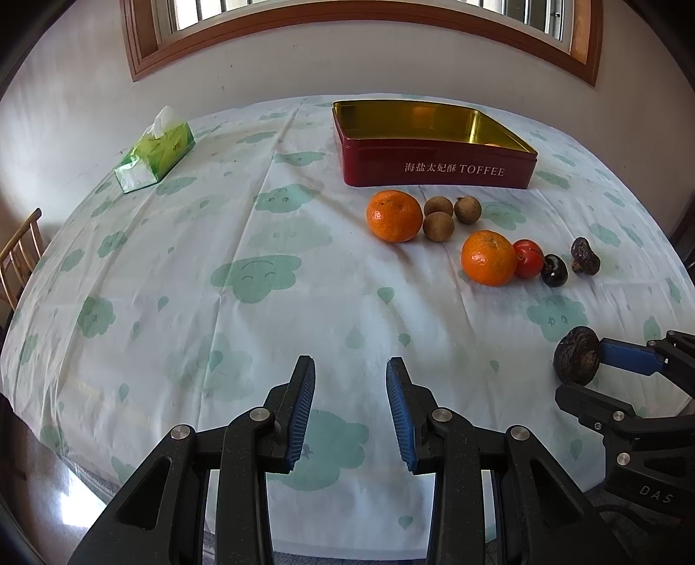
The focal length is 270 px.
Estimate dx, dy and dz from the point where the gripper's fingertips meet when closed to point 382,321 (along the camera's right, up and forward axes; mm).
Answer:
(21, 18, 32)

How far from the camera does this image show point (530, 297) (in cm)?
17.0

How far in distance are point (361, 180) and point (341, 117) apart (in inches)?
6.79

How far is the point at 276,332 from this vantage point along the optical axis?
0.161 m

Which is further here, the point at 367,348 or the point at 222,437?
the point at 367,348

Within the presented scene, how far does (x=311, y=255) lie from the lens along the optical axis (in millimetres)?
198

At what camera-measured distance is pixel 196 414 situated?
5.03 inches

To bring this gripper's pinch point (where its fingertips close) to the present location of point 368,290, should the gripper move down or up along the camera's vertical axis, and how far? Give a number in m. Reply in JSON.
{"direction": "up", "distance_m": 0.037}

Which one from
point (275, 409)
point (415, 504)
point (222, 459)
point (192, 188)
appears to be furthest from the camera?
point (192, 188)

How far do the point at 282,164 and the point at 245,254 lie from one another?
0.152 m

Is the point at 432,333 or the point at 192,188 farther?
the point at 192,188

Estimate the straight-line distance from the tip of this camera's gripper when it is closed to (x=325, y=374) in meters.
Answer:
0.022

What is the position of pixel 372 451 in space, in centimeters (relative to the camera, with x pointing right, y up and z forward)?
(1.2, -8.0, 11.9)

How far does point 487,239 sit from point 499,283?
0.103 ft

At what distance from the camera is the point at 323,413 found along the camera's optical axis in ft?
0.430

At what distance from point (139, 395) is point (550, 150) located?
2.325 feet

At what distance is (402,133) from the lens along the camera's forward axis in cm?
34.2

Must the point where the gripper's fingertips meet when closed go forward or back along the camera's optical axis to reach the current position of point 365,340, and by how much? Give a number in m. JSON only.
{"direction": "forward", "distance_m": 0.026}

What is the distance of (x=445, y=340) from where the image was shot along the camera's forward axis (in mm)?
153

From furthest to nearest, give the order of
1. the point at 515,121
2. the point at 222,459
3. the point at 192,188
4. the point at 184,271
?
the point at 515,121
the point at 192,188
the point at 184,271
the point at 222,459

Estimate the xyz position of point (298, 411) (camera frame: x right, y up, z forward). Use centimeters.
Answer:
(-1.6, -3.7, 7.8)

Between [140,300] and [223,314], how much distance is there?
3.68 inches

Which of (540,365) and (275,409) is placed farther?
(540,365)

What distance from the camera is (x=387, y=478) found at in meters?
0.110

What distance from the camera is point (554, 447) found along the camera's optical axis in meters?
0.105

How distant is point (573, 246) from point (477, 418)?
18.9 cm

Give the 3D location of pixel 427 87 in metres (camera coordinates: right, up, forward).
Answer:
(0.219, 0.582, 0.563)
